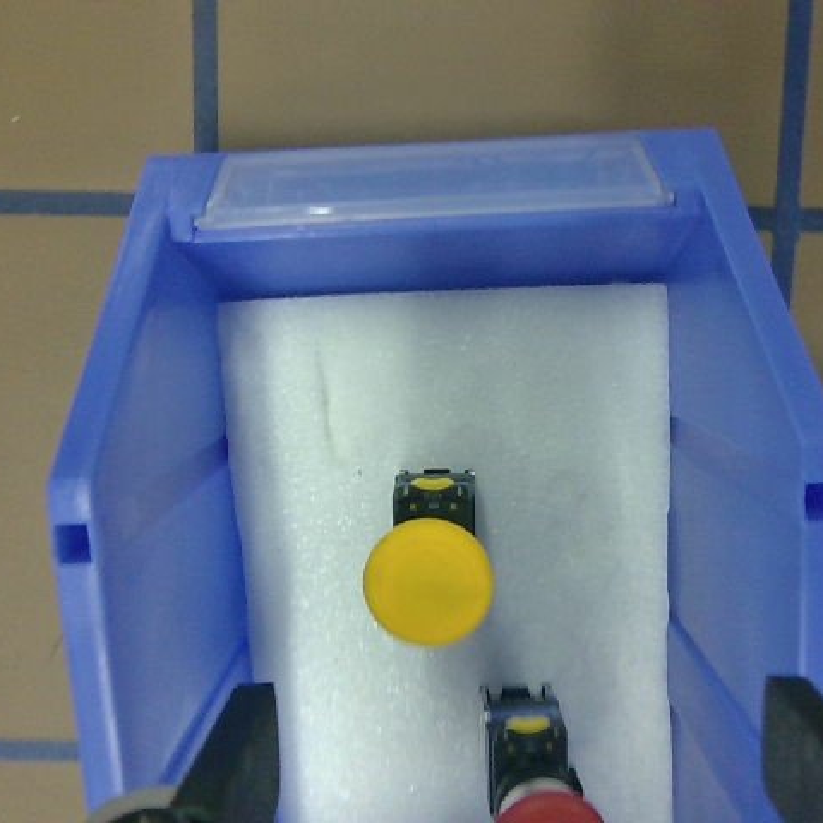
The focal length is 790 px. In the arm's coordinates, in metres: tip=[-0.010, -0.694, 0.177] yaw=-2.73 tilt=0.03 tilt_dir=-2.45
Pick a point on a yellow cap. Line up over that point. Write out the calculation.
Yellow cap: at (426, 573)
Going straight down, the gripper lands at: (489, 583)
Gap right in the picture ≈ -0.019 m
Gap up in the picture ≈ 0.004 m
Picture right, in the arm's axes = (cos(yaw), sin(yaw)) = (cos(-2.73), sin(-2.73)) = (-0.916, -0.400)
Picture up, in the arm's axes = (-sin(yaw), cos(yaw)) = (0.400, -0.916)
Move = gap right · picture right + gap up · picture up = -0.019 · (-0.916, -0.400) + 0.004 · (0.400, -0.916) = (0.019, 0.004) m
New position = tip + move = (-0.010, -0.694) + (0.019, 0.004) = (0.009, -0.690) m
Length of the move = √(0.019² + 0.004²) = 0.019 m
Lined up before the move (within 0.02 m)? 0.019 < 0.02, so yes
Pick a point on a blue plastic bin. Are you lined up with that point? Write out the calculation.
Blue plastic bin: at (643, 206)
Going straight down, the gripper lands at: (489, 583)
Gap right in the picture ≈ 0.054 m
Gap up in the picture ≈ 0.113 m
Picture right, in the arm's axes = (cos(yaw), sin(yaw)) = (cos(-2.73), sin(-2.73)) = (-0.916, -0.400)
Picture up, in the arm's axes = (-sin(yaw), cos(yaw)) = (0.400, -0.916)
Move = gap right · picture right + gap up · picture up = 0.054 · (-0.916, -0.400) + 0.113 · (0.400, -0.916) = (-0.004, -0.125) m
New position = tip + move = (-0.010, -0.694) + (-0.004, -0.125) = (-0.014, -0.819) m
Length of the move = √((-0.004)² + (-0.125)²) = 0.125 m
Lined up (within 0.02 m)? 0.125 ≥ 0.02, so no
